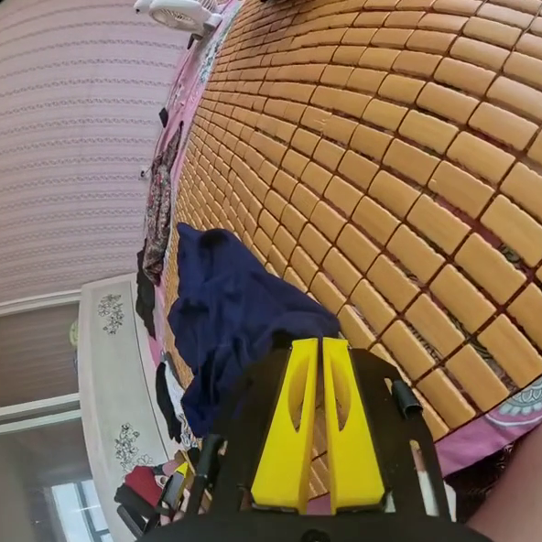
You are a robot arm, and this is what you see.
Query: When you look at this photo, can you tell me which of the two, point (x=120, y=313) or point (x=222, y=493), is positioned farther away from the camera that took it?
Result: point (x=120, y=313)
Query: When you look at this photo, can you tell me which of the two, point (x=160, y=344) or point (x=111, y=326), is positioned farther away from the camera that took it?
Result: point (x=111, y=326)
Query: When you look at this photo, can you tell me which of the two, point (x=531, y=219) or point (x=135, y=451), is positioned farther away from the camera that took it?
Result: point (x=135, y=451)
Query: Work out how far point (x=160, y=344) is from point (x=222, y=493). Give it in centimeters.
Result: roughly 132.9 centimetres
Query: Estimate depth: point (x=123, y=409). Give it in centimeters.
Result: roughly 110.1 centimetres
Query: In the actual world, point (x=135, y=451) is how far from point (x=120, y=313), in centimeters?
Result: roughly 90.4 centimetres
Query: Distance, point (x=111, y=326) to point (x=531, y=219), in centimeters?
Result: roughly 184.6 centimetres
